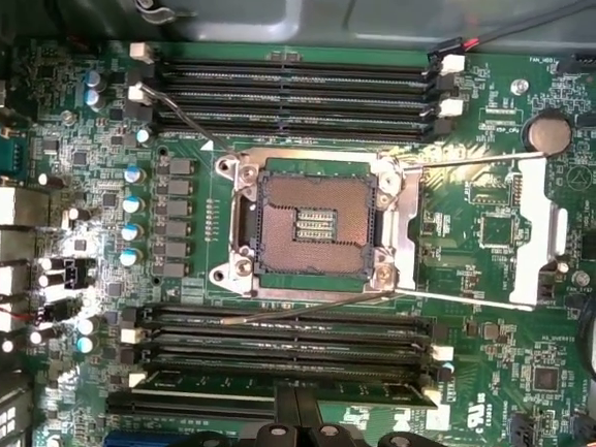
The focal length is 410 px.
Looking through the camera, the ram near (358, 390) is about 0.19 m away.
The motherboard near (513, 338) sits 0.20 m from the camera.
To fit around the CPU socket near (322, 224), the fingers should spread 0.06 m.
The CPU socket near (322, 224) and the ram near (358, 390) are 0.08 m apart.
